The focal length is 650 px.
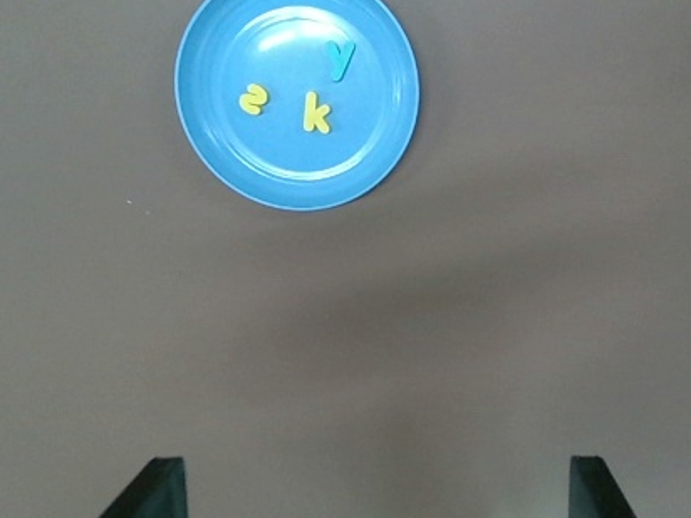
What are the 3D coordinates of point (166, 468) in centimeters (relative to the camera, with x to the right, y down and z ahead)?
(-3.8, 4.5, 14.9)

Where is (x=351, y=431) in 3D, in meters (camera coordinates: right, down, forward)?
(0.007, 0.169, 0.651)

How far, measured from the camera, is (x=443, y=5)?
1.705ft

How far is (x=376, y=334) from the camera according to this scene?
2.019 feet

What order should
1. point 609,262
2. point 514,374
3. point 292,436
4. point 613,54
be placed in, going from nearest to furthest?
1. point 613,54
2. point 609,262
3. point 514,374
4. point 292,436

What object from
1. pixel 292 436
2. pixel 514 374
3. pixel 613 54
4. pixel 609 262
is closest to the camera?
pixel 613 54

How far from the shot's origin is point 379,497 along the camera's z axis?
0.672 metres

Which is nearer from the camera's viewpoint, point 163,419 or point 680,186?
point 680,186

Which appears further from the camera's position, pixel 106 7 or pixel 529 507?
pixel 529 507

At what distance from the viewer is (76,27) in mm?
552

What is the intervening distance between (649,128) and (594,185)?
0.068 metres

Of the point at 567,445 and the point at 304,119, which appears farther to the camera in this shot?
the point at 567,445

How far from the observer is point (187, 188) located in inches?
23.14

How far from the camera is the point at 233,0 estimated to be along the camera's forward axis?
0.522 metres

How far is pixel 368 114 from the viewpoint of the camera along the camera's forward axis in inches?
21.44

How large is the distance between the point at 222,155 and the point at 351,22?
155 mm

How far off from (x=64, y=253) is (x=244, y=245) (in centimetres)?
16.2

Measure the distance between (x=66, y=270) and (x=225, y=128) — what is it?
203 millimetres

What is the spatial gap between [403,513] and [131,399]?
0.961 feet

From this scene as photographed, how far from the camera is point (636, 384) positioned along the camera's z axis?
61.0 centimetres

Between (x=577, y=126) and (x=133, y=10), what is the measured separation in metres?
0.384

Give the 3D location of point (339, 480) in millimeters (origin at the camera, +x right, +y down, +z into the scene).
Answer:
(-4, 222, 669)

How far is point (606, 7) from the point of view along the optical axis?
0.507 m
